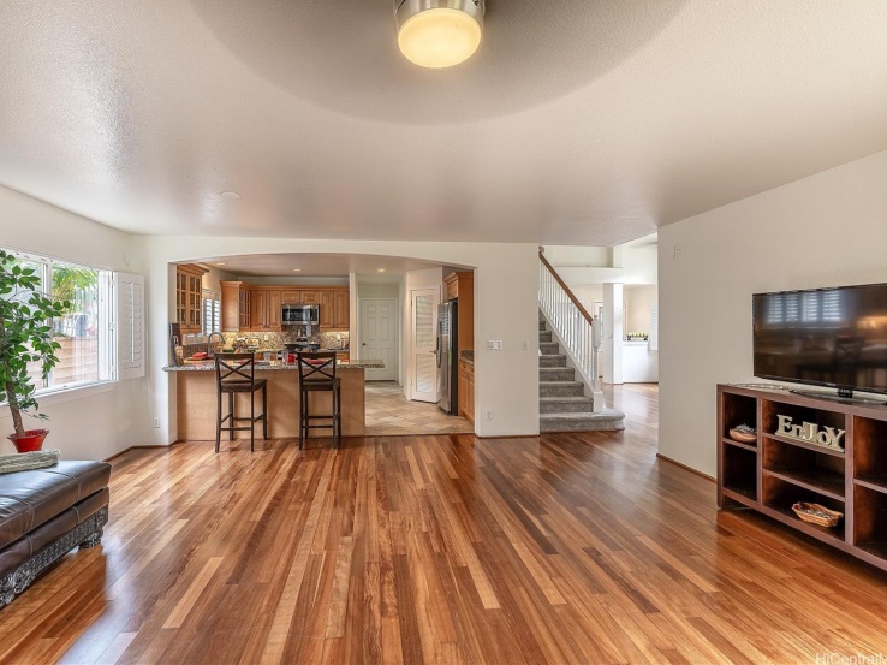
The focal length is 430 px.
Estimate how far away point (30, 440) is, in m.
3.076
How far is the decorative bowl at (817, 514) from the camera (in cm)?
255.9
